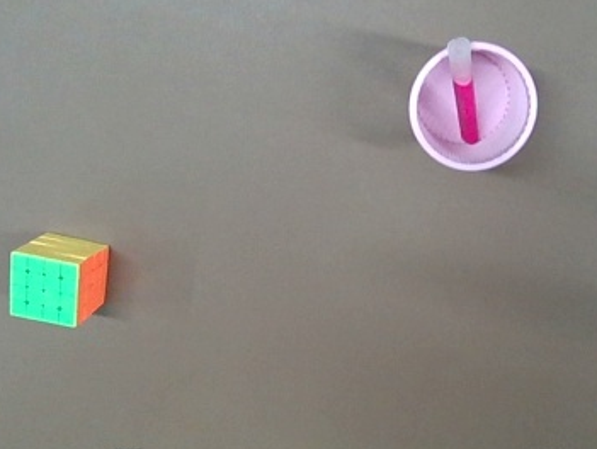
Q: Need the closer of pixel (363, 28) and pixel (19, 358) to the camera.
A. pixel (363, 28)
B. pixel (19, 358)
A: A. pixel (363, 28)
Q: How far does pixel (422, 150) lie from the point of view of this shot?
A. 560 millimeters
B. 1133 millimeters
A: A. 560 millimeters
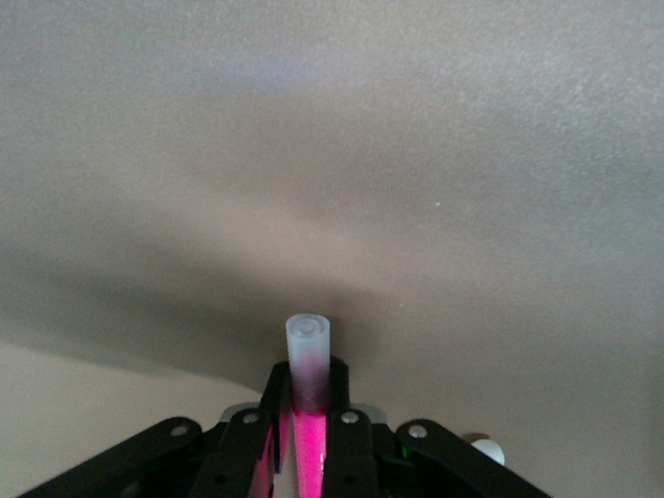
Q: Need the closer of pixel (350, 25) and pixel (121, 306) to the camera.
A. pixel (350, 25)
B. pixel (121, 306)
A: A. pixel (350, 25)
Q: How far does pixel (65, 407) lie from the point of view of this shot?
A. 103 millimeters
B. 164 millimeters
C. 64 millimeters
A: B. 164 millimeters
